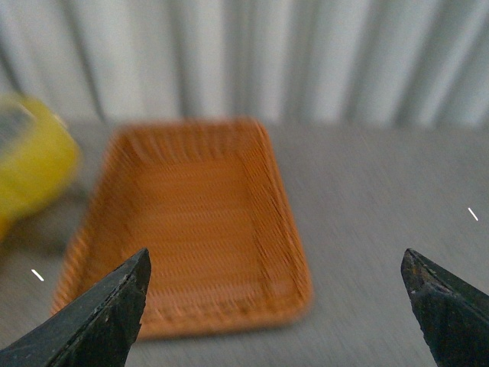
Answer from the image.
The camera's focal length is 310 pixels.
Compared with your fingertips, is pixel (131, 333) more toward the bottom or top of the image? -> Pixel (131, 333) is closer to the bottom edge than the fingertips.
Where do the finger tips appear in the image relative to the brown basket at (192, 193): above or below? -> The finger tips appear below the brown basket at (192, 193) in the image.
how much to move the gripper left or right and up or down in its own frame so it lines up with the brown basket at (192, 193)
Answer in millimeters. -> Go 95 mm left and 191 mm down.
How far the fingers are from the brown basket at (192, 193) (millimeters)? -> About 414 mm straight-line.
